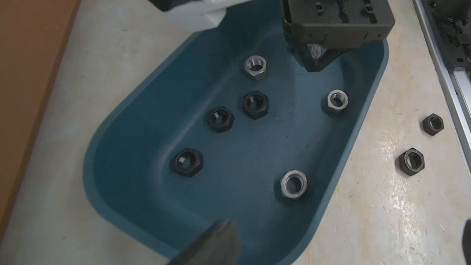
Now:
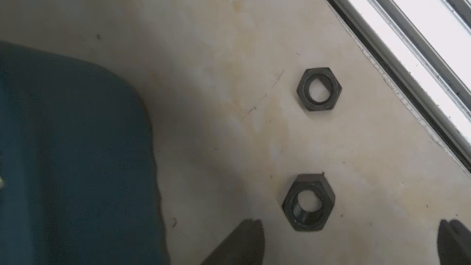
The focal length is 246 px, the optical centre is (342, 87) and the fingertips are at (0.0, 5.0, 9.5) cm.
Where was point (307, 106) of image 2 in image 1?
[424, 127]
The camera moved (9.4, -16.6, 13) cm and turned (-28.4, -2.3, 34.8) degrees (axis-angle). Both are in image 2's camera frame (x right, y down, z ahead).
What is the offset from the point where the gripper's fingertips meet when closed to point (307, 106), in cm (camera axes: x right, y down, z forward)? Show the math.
Match in image 1: (424, 127)
Lens distortion: small
Corrected for the turn = (424, 127) rotated by (28.4, 2.3, -34.8) degrees = (413, -57)
Shift in y = -57 - 106 = -163 px
Pixels from centre = -57 - 87 = -144 px
Depth = (focal length · move down - pixels from centre · move ahead) / shift = (246 · (-16.6) - (-144) · 13) / (-163) = (-4083.6 - (-1872)) / (-163) = -2211.6 / (-163) = 13.6 cm
Right of the camera = (x - centre x) · depth / focal length = (307 - 342) · 13.6 / 246 = -1.9 cm
Down from the camera = (y - centre y) · depth / focal length = (106 - 87) · 13.6 / 246 = 1.1 cm
Offset = (right, down, depth) - fingertips = (-1.9, 1.1, 13.6) - (0.0, 5.0, 9.5) = (-1.9, -3.9, 4.1) cm
If I closed now, would that point be between the fingertips? no
